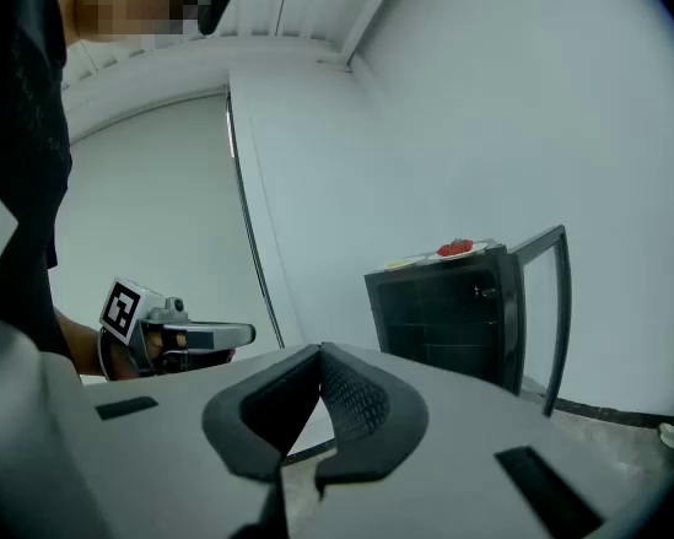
Q: Based on this photo, what's the distance between the fridge at column 454, row 308 and the spot at column 303, row 93? Use a full sentence.
A: From the fridge at column 454, row 308 to the spot at column 303, row 93 it is 150.8 cm.
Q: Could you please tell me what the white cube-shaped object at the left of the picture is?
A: It is a block with a black-and-white square marker on it, attached to a hand-held device.
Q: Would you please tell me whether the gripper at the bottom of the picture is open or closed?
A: It looks closed, with its tips together.
Q: what is distance of the spot at column 415, row 200 to the camera
Use a full sentence.
A: In this image, the depth of the spot at column 415, row 200 is roughly 110.2 cm.
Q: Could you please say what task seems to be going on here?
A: Someone seems to be using hand-held grippers near an open, dark cabinet-like appliance, perhaps to move the food on top of it.
